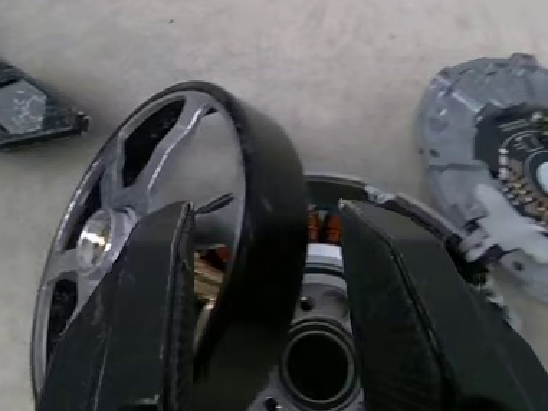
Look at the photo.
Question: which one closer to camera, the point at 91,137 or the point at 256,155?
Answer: The point at 256,155.

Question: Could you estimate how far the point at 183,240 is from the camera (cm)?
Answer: About 8.1 centimeters.

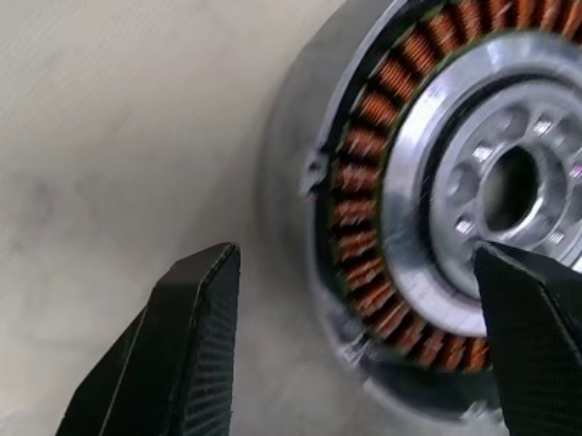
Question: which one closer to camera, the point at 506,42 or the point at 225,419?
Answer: The point at 225,419.

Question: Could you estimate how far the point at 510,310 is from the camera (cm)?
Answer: About 8.9 centimeters.

